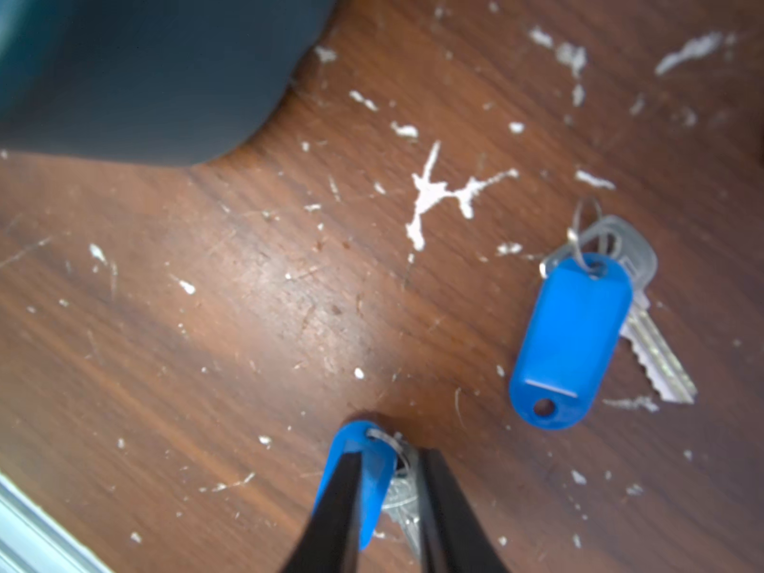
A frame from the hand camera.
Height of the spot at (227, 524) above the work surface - 0.0 centimetres
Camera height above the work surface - 9.8 centimetres
